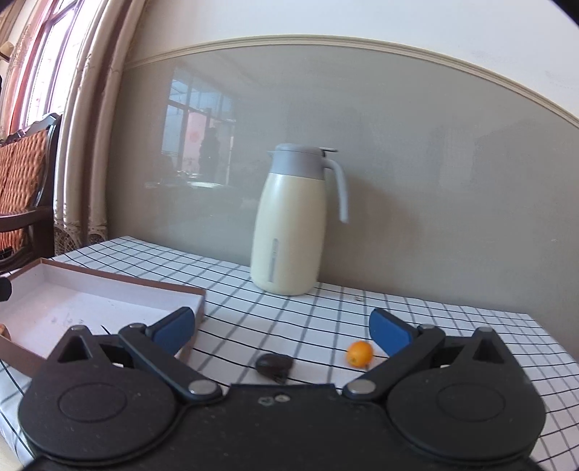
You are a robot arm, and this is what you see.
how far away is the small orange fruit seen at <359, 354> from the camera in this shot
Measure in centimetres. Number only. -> 30.1
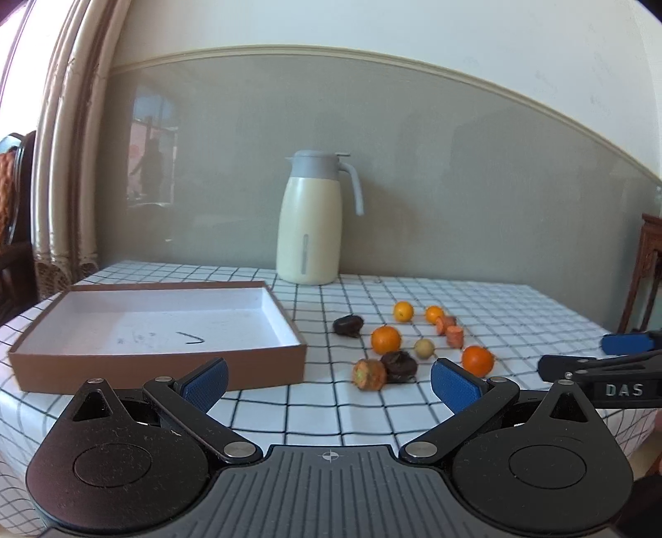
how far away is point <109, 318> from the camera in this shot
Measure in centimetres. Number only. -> 37.1
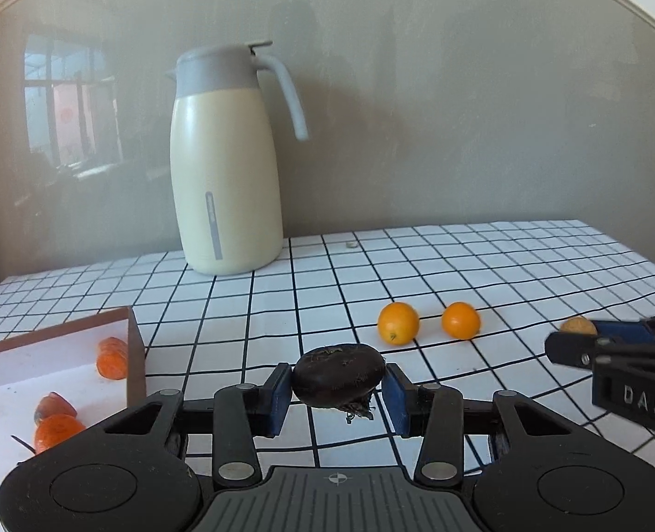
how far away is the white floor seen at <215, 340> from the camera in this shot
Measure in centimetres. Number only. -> 29.2
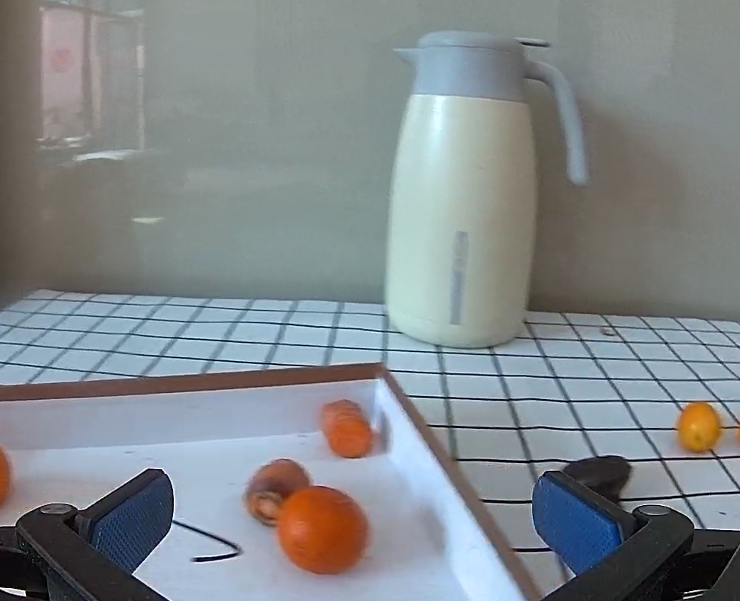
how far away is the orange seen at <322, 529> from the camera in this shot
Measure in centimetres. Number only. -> 23.0
